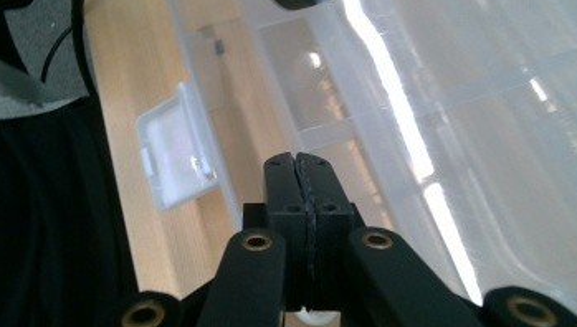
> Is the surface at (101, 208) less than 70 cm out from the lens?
Yep.
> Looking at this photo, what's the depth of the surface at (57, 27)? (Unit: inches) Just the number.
42.0
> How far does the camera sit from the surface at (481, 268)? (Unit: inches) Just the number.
10.4
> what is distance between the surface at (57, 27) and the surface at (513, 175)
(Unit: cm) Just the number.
126.8
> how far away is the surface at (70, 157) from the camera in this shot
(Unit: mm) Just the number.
317
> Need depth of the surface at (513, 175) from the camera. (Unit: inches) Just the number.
11.4
